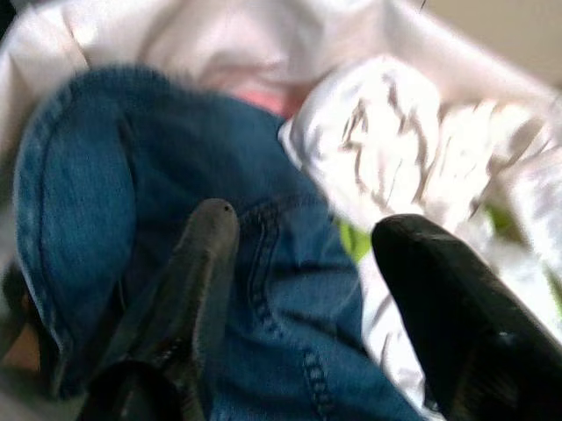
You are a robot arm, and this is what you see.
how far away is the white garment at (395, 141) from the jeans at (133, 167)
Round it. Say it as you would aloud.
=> sixteen centimetres
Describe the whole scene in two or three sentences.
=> A gripper with two dark fingers reaches over a pile of clothes or fabric. A blue denim item with visible stitching fills the left and centre, with crumpled white fabric to its right. Pale material surrounds the pile at the top, and small patches of pink and bright green show through.
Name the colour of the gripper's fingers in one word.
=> Black
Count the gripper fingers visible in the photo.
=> Two gripper fingers
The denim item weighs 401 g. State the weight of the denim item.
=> 401 g
